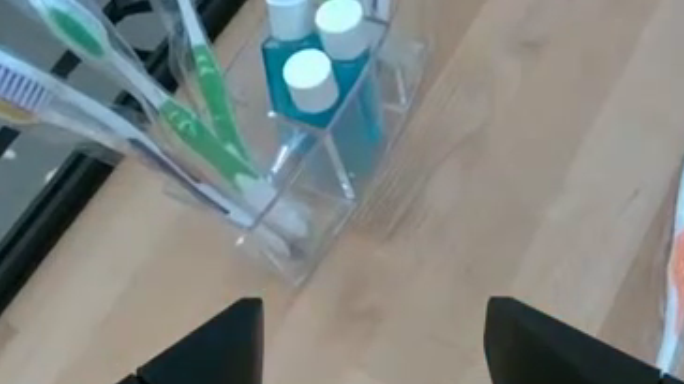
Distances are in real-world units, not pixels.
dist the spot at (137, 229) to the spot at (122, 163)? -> 5.2 cm
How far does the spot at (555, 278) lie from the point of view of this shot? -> 30.6 cm
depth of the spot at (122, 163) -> 39.3 cm
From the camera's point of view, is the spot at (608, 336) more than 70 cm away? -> nope
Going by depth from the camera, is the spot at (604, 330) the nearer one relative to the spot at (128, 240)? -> yep
